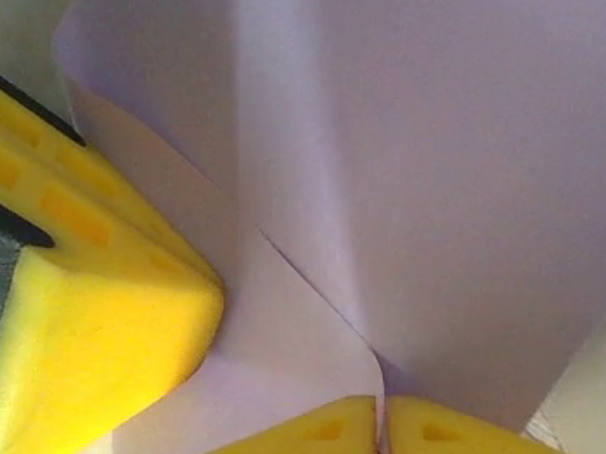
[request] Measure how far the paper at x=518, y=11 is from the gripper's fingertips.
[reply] around 5.9 centimeters
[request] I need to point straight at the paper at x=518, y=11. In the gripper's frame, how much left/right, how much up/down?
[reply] 1.8 centimeters to the right and 5.3 centimeters up
